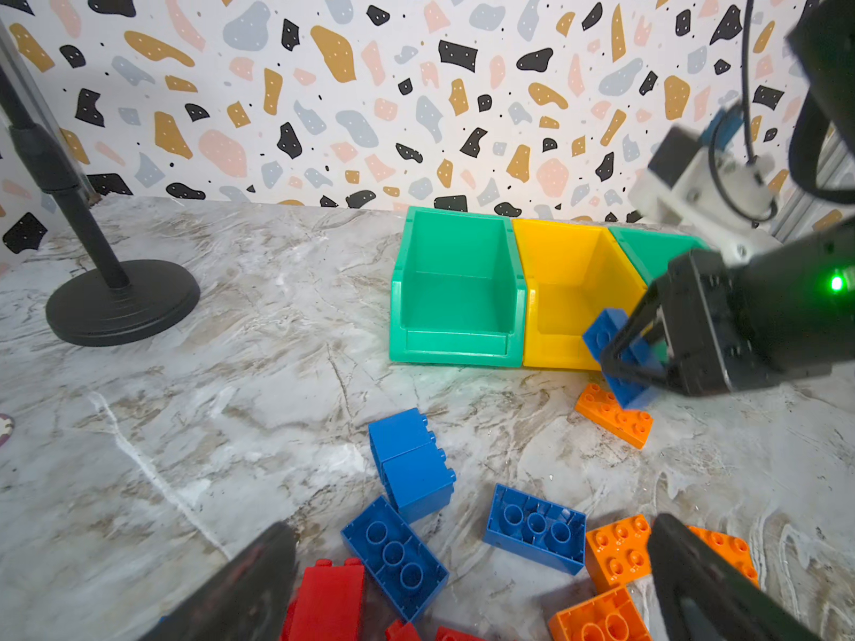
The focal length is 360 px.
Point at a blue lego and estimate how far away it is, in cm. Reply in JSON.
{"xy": [536, 528], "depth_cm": 24.2}
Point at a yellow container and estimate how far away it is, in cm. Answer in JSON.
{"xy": [578, 270], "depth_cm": 46.7}
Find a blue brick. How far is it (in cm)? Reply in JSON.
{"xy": [635, 397], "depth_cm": 25.0}
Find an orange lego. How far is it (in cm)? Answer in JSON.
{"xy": [596, 404], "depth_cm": 32.4}
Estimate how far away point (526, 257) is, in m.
0.37
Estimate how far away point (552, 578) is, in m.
0.23
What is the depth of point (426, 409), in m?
0.31
